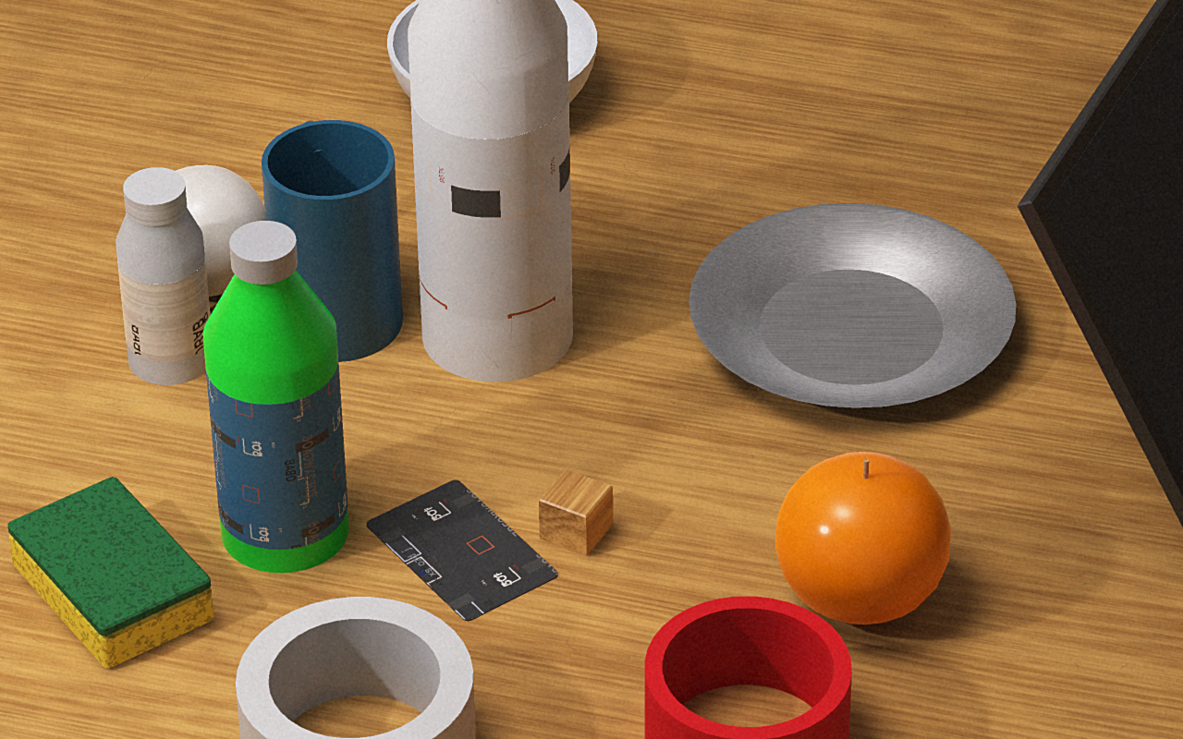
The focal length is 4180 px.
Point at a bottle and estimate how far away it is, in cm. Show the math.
Location: (275, 409)
Endpoints: (209, 401), (340, 391)
Size in the image = √((340 − 209)² + (401 − 391)²) = 131 px
Real size ≈ 6.1 cm
Depth = focal length × real size / size in the image = 4180 × 6.1 / 131 = 194.6 cm
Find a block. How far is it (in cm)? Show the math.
Location: (576, 512)
Endpoints: (563, 547), (589, 478)
Size in the image = √((589 − 563)² + (547 − 478)²) = 74 px
Real size ≈ 3.5 cm
Depth = focal length × real size / size in the image = 4180 × 3.5 / 74 = 197.7 cm
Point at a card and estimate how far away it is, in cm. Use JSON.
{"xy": [462, 550], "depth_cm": 198.0}
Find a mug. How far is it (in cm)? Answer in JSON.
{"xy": [341, 224], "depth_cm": 203.5}
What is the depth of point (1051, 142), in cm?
222.4
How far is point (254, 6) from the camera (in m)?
2.33
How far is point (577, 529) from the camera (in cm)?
196.9
